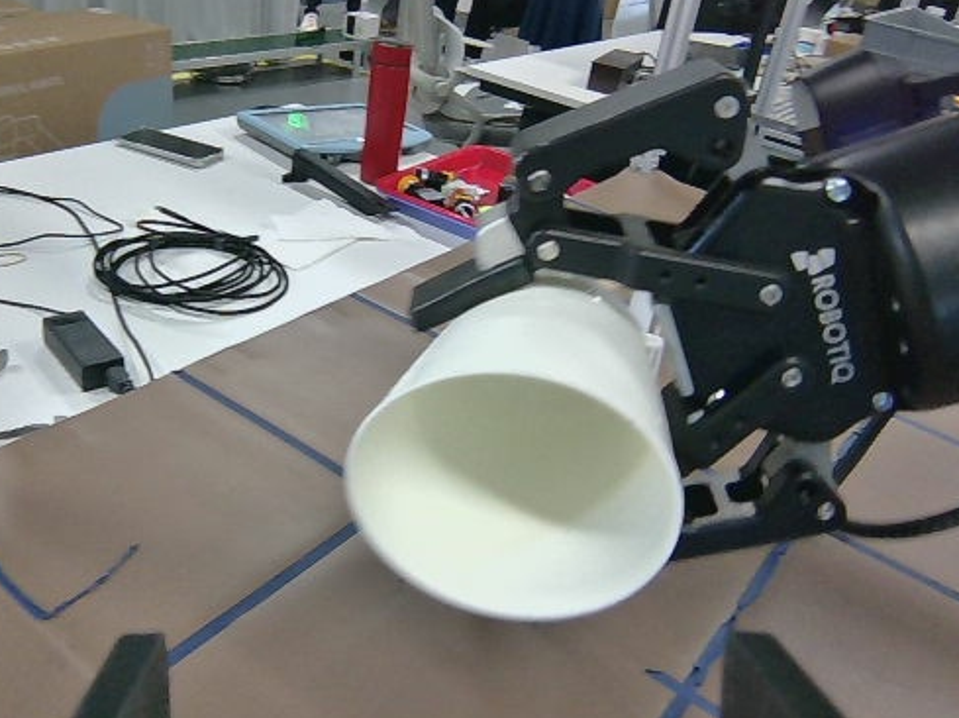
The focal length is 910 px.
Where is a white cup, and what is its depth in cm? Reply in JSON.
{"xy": [463, 477], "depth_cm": 27.7}
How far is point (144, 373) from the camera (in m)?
0.66
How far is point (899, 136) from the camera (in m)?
0.26
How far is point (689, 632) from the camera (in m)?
0.53
